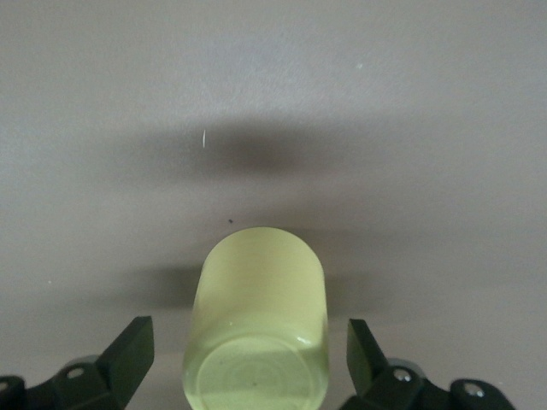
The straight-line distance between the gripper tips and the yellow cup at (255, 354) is 0.048 meters.
